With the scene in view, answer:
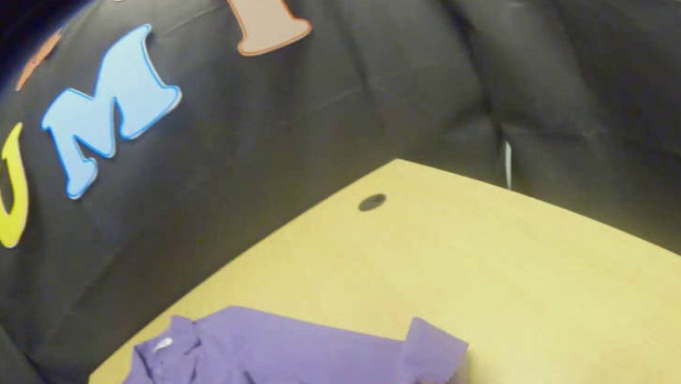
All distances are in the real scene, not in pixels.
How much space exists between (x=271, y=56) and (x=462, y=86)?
0.31 metres

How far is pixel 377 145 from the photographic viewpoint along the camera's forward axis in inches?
17.77

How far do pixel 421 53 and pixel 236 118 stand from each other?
298 millimetres

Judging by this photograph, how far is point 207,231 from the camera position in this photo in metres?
0.41

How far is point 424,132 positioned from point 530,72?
0.894ft

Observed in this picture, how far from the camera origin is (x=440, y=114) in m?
0.47

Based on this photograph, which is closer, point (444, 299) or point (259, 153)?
point (444, 299)

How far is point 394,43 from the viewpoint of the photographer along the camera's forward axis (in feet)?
1.35

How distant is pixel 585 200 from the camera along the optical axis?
43.0 centimetres

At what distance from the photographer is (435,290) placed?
226mm

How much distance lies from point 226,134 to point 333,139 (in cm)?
15.3

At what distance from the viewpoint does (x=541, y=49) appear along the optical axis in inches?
16.37

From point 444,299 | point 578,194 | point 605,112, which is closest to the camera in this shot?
point 444,299

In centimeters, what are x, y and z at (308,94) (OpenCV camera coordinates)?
(-5.0, -15.8, 40.5)

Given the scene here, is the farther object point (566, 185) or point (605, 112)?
point (566, 185)

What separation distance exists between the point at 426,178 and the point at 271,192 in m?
0.22

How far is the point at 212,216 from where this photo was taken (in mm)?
408

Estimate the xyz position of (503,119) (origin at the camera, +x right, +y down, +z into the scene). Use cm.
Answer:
(31.8, -18.7, 53.5)

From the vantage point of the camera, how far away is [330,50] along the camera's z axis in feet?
1.29

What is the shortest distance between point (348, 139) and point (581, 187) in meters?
0.44

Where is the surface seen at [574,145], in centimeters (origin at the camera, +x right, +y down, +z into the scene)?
(42.0, -12.8, 42.8)

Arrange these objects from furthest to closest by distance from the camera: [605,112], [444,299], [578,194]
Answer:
[578,194] → [605,112] → [444,299]

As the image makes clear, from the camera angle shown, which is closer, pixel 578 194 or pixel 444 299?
pixel 444 299
